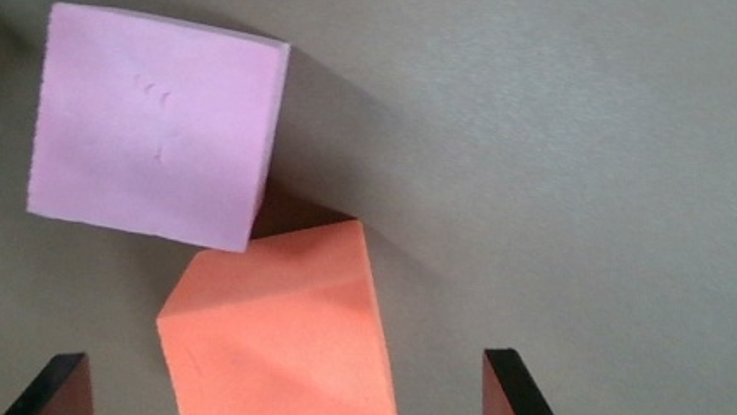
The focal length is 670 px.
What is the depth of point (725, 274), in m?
0.25
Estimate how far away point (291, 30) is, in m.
0.24
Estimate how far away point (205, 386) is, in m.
0.19
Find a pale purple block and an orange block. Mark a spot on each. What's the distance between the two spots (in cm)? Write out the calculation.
Pale purple block: at (159, 107), depth ~ 18.2 cm
Orange block: at (272, 343), depth ~ 19.2 cm
Offset across the image ~ 7.4 cm
Depth offset = 19.2 - 18.2 = 1.0 cm
Total distance = sqrt(offset across the image**2 + depth offset**2) = sqrt(7.4**2 + 1.0**2) = 7.5 cm
